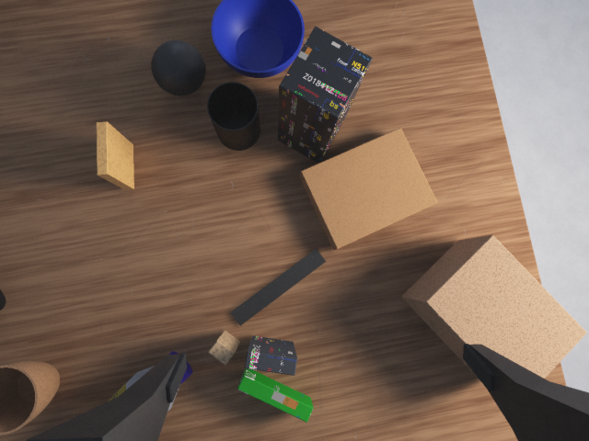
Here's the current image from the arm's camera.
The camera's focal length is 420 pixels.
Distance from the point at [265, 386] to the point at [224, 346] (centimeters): 6 centimetres
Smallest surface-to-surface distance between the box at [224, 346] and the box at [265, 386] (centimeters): 2 centimetres
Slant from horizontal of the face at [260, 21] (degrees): 46°
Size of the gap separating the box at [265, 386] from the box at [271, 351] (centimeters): 2 centimetres
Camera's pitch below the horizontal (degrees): 83°
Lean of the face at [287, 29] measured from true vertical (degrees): 36°
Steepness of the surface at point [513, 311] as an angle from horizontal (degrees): 0°
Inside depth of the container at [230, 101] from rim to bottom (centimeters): 7 centimetres
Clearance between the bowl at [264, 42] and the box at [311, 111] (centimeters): 3 centimetres
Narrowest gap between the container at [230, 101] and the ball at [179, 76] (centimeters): 3 centimetres
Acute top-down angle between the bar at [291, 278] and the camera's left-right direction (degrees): 37°
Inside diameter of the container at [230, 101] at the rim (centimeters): 5 centimetres
